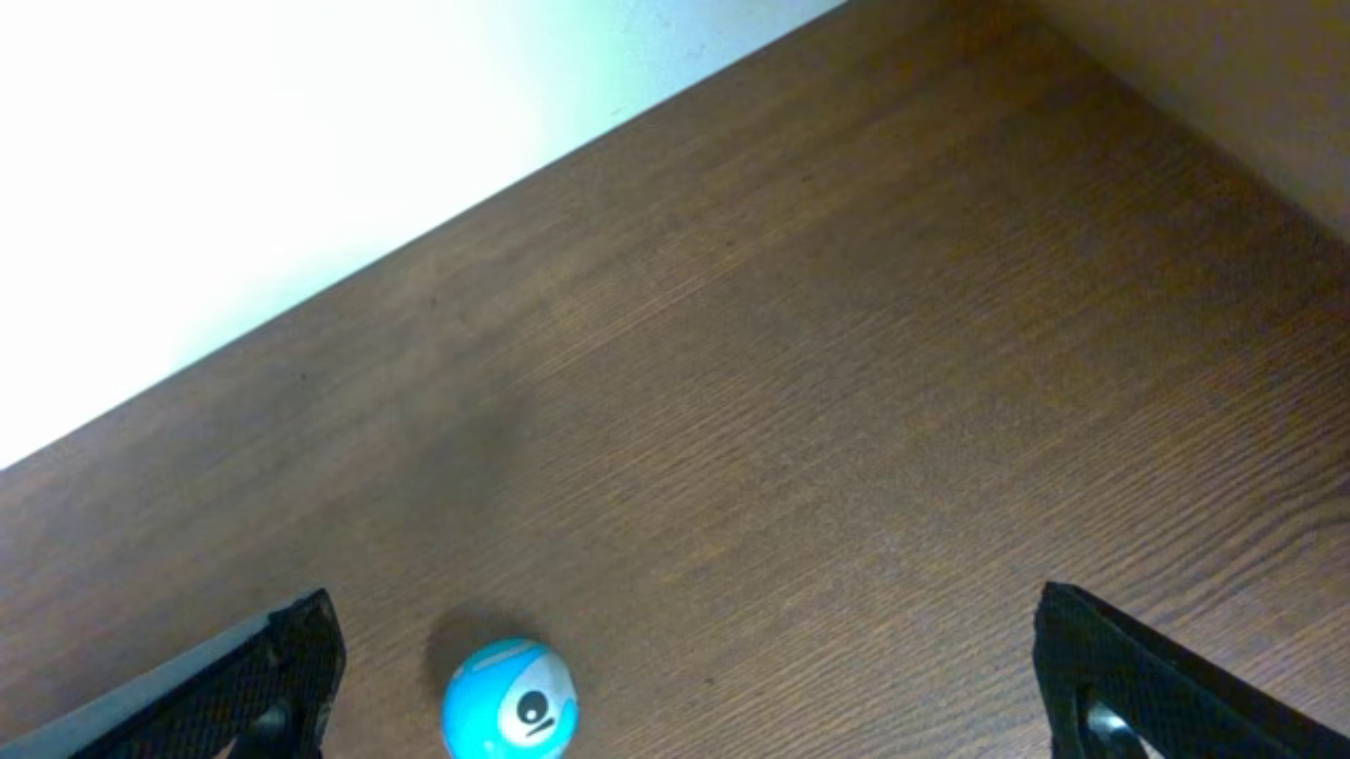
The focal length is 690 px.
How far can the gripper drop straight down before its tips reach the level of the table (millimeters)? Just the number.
254
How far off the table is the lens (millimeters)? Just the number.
353
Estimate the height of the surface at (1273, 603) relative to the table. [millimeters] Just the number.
0
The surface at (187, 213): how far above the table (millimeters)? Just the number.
96
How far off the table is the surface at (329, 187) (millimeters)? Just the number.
67
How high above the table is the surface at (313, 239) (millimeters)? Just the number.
39
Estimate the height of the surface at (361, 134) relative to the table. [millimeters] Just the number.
88
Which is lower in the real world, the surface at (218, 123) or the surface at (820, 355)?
surface at (820, 355)
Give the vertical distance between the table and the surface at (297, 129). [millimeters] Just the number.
109
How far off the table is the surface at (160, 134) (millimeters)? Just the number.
141
